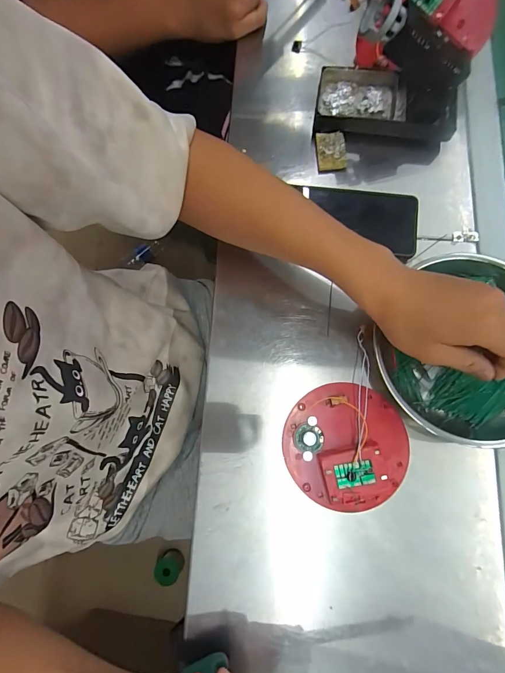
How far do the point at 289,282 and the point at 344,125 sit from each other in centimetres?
20.1

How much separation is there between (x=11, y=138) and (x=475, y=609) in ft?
1.645

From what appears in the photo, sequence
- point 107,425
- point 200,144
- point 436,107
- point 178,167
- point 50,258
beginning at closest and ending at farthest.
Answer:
point 50,258 → point 178,167 → point 200,144 → point 107,425 → point 436,107

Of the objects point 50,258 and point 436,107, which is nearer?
point 50,258

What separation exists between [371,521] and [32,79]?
42.4cm

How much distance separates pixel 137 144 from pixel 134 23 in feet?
1.288

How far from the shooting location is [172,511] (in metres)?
0.443

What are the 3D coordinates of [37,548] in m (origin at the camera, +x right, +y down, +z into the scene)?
(-0.247, 0.245, 0.380)

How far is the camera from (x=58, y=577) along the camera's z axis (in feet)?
3.259

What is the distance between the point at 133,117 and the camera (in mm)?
246

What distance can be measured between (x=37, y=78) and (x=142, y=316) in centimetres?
24.5

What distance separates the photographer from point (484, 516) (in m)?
0.328

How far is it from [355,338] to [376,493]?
0.157 metres

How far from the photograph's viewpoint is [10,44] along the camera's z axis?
180mm

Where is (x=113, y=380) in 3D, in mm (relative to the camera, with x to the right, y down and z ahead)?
(-137, 44, 331)

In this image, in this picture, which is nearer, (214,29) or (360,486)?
(360,486)

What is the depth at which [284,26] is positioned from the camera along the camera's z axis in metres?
0.556

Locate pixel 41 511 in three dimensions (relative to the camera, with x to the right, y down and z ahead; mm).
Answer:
(-187, 156, 293)

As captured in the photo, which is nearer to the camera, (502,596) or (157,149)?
(157,149)

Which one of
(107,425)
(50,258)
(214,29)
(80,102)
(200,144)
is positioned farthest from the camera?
(214,29)

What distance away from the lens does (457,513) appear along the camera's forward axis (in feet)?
1.073

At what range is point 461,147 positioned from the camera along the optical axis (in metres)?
0.416

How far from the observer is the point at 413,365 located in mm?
358
